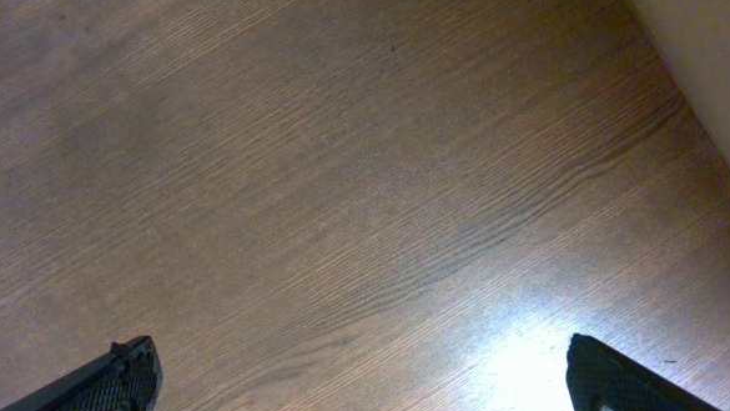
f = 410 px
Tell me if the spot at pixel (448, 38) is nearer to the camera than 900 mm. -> yes
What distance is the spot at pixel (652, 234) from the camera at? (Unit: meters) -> 0.361 m
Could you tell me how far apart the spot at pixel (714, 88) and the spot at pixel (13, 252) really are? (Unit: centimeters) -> 60.2 cm
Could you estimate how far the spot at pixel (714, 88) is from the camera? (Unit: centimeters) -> 34.8 cm
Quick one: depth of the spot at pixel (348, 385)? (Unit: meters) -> 0.334 m
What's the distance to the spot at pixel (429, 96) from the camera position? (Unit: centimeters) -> 35.7 cm
